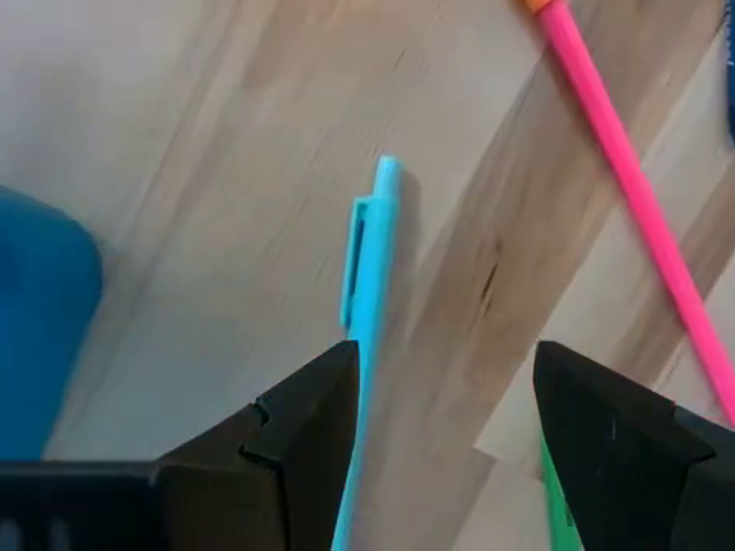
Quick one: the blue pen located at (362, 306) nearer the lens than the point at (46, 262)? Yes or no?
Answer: No
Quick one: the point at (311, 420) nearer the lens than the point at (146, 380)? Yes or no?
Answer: Yes
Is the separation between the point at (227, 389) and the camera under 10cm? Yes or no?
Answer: No
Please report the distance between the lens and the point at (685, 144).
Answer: About 14.3cm
